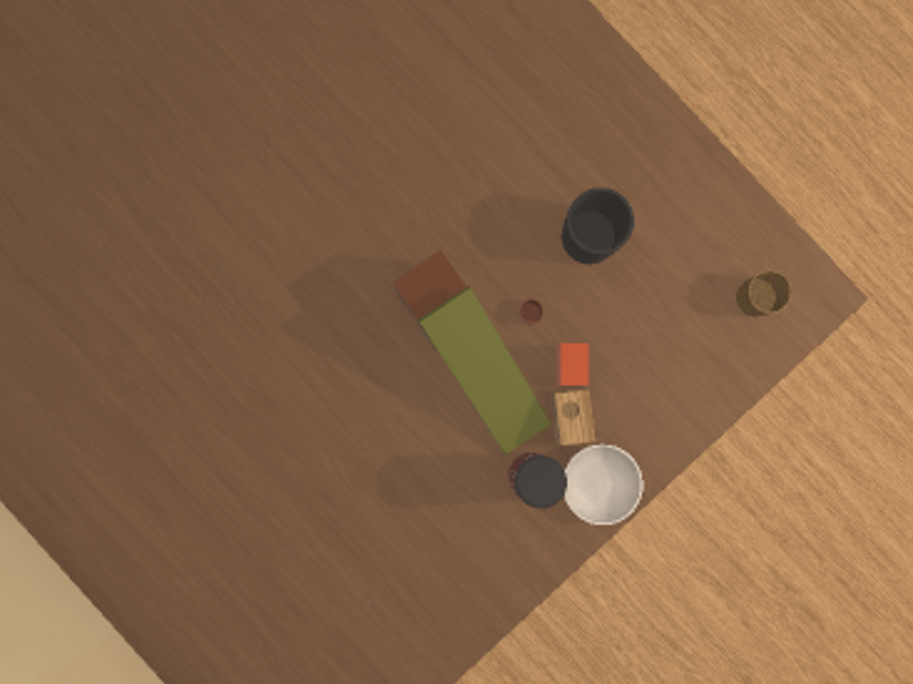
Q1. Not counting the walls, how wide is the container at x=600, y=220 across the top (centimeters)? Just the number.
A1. 7.8

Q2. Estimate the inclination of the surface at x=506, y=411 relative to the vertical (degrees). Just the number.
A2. 60

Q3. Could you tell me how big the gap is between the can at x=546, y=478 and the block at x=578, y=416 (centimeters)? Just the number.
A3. 2.2

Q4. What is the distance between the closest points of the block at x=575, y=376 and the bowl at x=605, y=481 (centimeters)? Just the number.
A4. 8.2

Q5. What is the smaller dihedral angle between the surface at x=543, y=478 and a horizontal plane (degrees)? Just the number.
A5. 0

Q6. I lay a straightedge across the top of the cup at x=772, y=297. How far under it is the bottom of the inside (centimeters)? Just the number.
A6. 4.5

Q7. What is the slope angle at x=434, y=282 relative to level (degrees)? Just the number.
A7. 0

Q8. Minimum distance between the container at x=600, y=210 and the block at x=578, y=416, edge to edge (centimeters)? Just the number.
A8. 17.5

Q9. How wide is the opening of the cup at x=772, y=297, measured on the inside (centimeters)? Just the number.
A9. 5.4

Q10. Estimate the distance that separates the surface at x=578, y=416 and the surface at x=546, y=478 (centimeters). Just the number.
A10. 11.6

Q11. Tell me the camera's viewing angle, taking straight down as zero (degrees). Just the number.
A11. 6

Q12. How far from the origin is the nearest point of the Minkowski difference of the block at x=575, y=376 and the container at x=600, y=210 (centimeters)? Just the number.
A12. 11.4

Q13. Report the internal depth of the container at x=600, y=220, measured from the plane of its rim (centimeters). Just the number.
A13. 8.2

